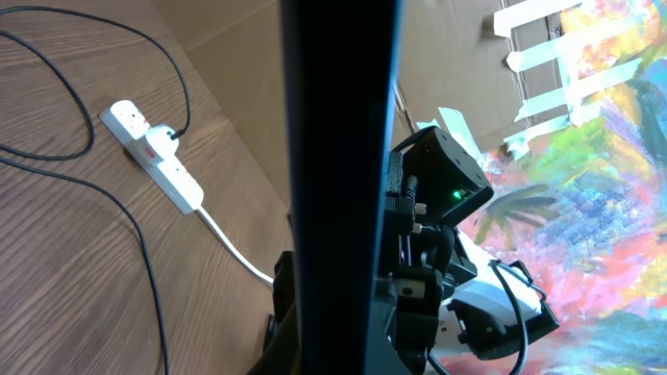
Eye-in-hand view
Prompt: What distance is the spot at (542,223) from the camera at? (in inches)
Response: 43.9 inches

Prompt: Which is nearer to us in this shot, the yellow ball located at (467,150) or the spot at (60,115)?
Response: I don't see the yellow ball anywhere in the frame.

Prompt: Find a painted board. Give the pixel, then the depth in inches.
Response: (604,156), 39.0 inches

